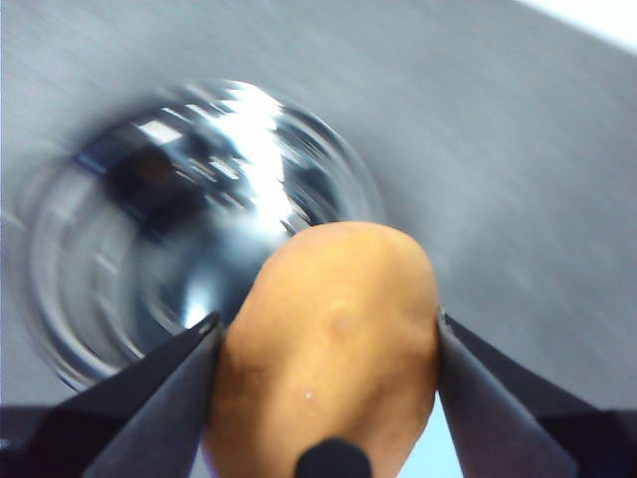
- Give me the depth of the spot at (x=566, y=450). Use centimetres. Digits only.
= 7.1
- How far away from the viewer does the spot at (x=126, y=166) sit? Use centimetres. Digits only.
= 34.3
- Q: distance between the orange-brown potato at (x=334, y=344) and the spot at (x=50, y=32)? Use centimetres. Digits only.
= 60.6
